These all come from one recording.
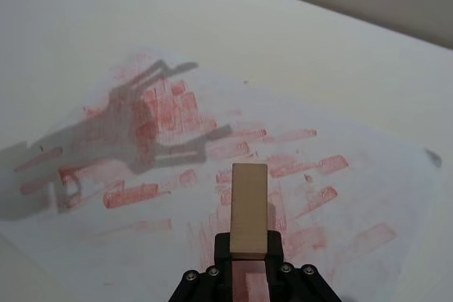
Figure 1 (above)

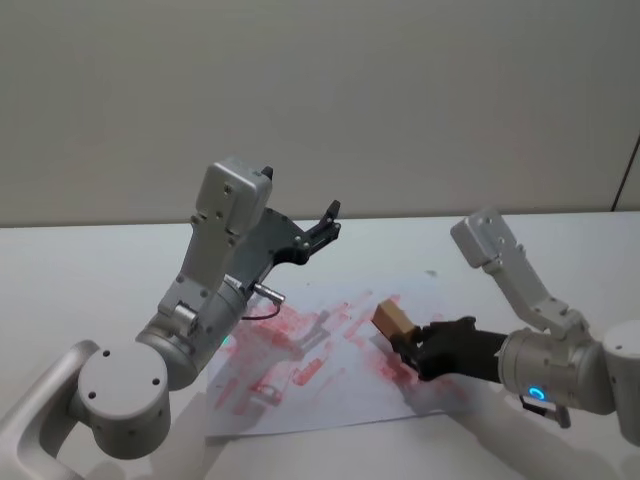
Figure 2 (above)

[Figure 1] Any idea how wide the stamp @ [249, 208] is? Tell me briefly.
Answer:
Roughly 1.9 centimetres.
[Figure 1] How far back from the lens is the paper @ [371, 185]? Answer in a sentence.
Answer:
That's 21.7 centimetres.
